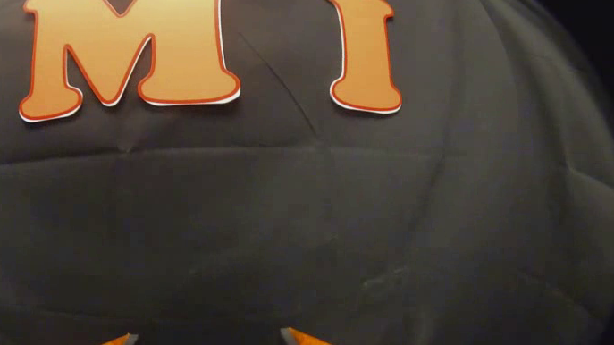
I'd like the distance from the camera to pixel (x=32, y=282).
Roughly 13.4 inches.
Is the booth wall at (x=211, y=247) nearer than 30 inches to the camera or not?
Yes.
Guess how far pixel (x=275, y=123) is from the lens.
Roughly 18.0 inches.
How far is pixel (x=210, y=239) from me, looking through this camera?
Roughly 17.6 inches.
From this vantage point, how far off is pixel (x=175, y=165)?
Roughly 16.2 inches.
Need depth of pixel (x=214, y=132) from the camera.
Roughly 16.7 inches.
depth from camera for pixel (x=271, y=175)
Roughly 18.4 inches.
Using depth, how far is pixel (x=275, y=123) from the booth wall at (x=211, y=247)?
Roughly 10.0 inches.
